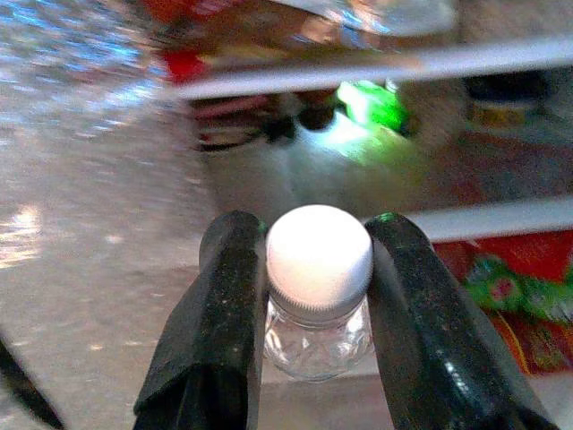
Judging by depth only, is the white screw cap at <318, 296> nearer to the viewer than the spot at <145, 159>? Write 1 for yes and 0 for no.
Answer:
1
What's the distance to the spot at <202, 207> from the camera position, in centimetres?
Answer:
22.8
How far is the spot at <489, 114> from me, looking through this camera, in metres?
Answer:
0.535
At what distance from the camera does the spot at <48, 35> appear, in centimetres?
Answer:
16.3
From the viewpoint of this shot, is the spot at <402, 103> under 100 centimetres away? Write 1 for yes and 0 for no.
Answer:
1
